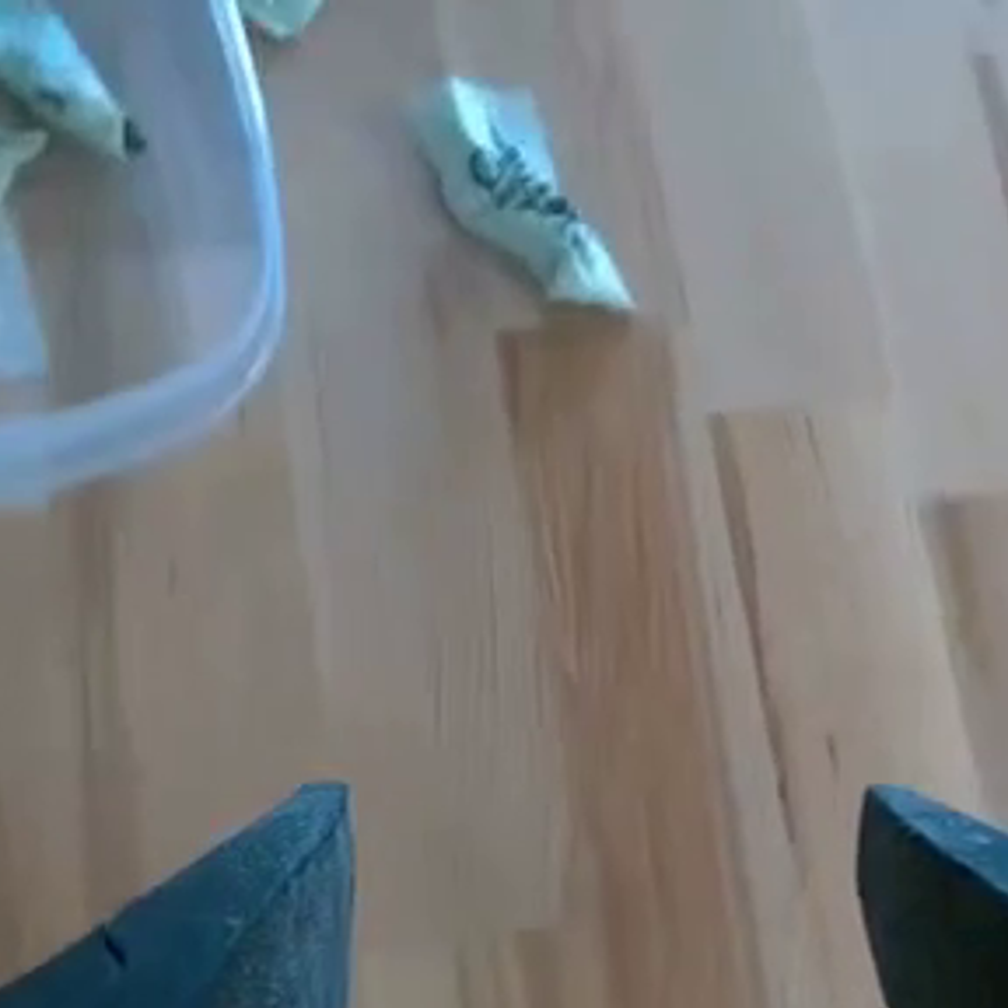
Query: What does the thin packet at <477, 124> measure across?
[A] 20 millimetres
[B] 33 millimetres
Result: [A] 20 millimetres
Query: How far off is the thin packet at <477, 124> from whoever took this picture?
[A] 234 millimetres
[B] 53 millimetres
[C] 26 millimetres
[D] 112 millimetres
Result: [A] 234 millimetres
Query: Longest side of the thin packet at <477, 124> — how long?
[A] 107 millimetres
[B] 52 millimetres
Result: [B] 52 millimetres
